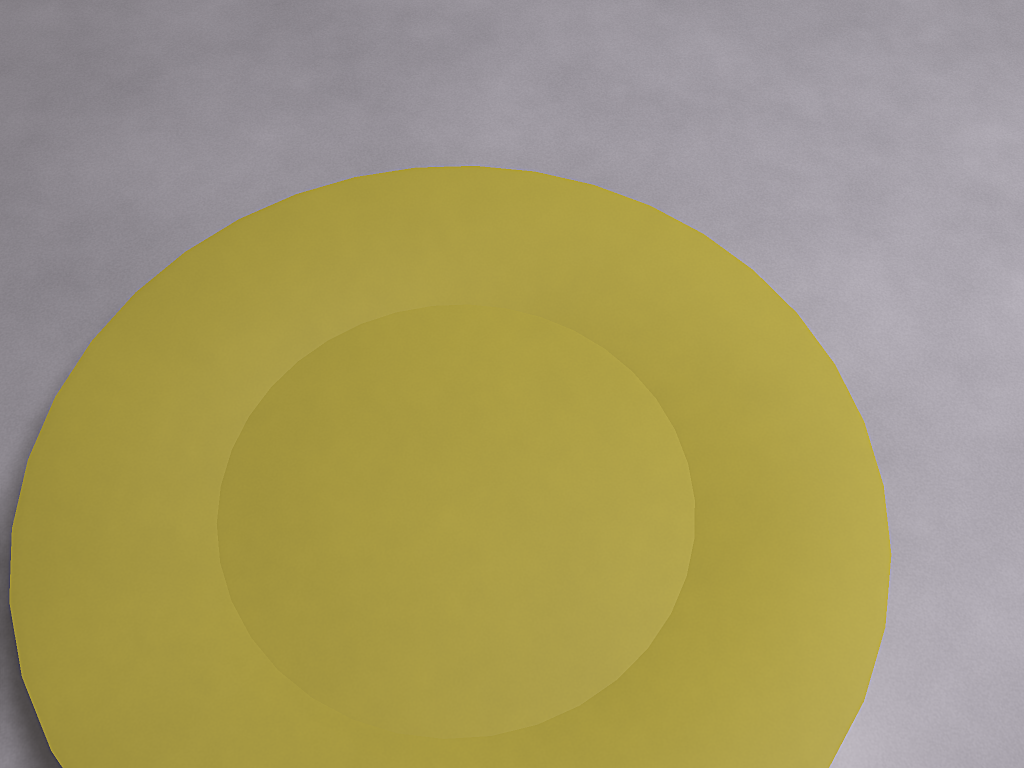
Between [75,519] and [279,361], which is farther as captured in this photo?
[279,361]

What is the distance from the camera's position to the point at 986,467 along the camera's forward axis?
298mm

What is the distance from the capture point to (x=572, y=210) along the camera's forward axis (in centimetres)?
33.2

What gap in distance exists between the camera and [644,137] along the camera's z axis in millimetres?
373

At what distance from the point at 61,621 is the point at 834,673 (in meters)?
0.199

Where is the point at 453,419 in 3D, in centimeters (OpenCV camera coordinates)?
(-1.8, 1.1, 29.8)

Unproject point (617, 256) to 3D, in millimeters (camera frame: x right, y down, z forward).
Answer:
(35, -43, 324)

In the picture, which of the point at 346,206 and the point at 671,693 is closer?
the point at 671,693

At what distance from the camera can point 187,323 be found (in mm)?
305

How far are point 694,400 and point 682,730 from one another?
101mm

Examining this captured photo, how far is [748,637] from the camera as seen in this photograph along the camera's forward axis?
256 millimetres

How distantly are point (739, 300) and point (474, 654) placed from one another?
14.0 centimetres

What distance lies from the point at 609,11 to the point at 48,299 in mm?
253

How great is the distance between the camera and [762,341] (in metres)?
0.305

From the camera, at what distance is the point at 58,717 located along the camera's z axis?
236mm

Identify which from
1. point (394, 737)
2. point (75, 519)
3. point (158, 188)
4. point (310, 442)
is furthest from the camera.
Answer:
point (158, 188)

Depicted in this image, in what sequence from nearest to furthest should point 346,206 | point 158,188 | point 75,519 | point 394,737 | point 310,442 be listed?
point 394,737, point 75,519, point 310,442, point 346,206, point 158,188

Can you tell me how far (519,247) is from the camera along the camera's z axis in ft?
1.075

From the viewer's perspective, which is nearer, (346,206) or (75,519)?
(75,519)

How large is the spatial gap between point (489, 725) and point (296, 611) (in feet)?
0.199

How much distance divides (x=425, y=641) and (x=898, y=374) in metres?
0.175

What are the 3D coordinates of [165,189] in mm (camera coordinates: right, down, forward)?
(-126, -71, 353)

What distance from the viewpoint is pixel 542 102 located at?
0.383 meters
